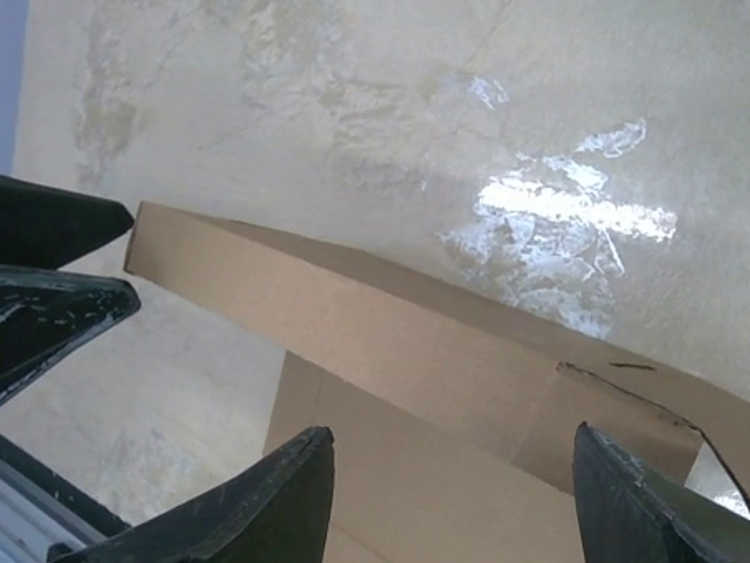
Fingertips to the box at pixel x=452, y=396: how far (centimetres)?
3.1 centimetres

